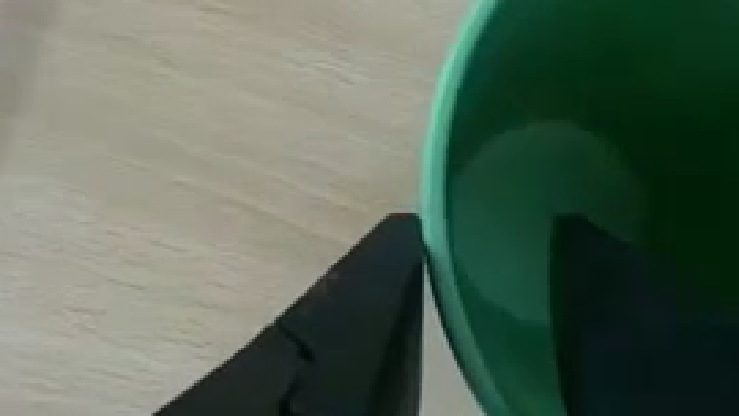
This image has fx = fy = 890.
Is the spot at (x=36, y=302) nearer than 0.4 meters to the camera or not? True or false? true
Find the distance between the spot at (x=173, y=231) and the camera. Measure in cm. 21.7 centimeters
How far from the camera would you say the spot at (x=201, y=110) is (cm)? 21.7 centimeters
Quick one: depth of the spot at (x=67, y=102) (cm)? 21.6 centimeters
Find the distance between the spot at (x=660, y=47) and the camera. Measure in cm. 14.0 centimeters
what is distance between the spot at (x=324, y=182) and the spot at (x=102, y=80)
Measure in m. 0.059 meters
